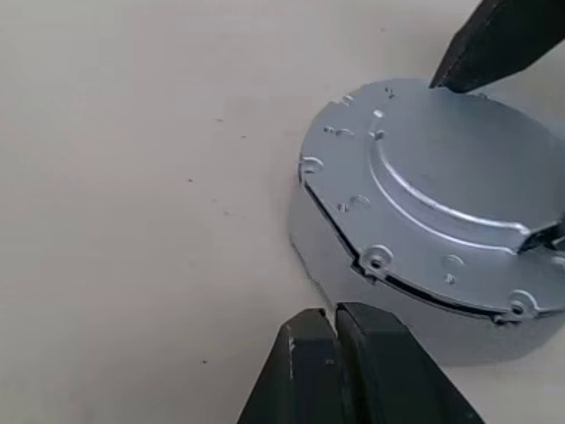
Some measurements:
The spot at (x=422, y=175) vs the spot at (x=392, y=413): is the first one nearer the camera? no
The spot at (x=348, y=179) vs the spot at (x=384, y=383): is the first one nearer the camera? no
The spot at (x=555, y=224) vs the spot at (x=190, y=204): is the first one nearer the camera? yes
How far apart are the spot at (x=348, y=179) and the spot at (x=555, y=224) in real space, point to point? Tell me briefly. The real-world distance between the spot at (x=348, y=179) and the spot at (x=555, y=224) is approximately 5.2 cm.
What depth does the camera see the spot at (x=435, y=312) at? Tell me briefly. From the lens, the spot at (x=435, y=312) is about 13.3 cm away.
